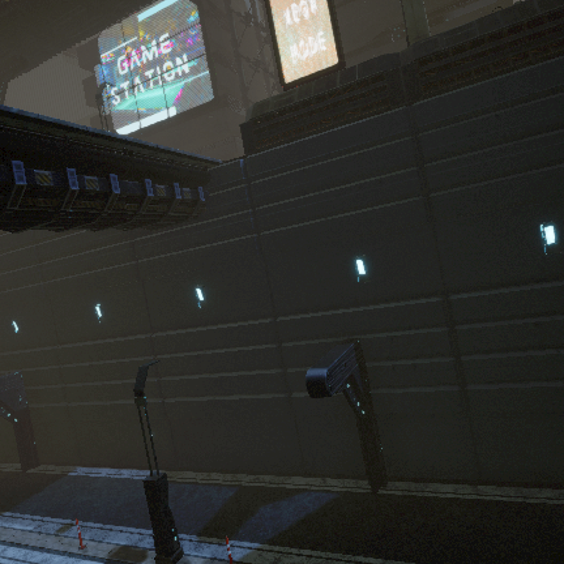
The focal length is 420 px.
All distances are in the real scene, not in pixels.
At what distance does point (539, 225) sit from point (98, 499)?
61.3 ft

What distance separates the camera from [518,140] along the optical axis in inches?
449

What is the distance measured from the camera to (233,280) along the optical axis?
16.1 m

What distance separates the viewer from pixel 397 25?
23.2 metres

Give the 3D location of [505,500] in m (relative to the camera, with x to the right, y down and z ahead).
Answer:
(6.44, 6.24, 12.16)

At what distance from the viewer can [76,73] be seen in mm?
38220

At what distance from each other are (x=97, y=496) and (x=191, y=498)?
14.7 ft

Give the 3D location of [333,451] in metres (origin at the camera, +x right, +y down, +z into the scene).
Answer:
(1.87, 6.01, 15.25)

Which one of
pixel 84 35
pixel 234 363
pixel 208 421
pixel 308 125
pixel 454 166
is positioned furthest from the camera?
pixel 84 35

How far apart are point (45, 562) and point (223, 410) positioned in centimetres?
709

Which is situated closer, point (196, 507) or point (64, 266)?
point (196, 507)

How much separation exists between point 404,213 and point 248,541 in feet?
35.8

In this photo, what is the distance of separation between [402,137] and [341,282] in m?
5.09

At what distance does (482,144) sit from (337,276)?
5988 millimetres

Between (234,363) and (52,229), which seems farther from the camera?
(234,363)

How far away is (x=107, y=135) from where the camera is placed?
427 inches

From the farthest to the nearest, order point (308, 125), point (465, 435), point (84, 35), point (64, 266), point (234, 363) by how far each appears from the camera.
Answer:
1. point (84, 35)
2. point (64, 266)
3. point (234, 363)
4. point (308, 125)
5. point (465, 435)

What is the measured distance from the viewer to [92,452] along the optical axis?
67.9 ft

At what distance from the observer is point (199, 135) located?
28218 millimetres

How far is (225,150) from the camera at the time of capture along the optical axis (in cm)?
2906

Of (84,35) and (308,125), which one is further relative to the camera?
(84,35)

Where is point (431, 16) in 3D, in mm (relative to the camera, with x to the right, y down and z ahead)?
(8366, -14886, 22449)

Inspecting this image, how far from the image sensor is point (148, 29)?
93.8 feet
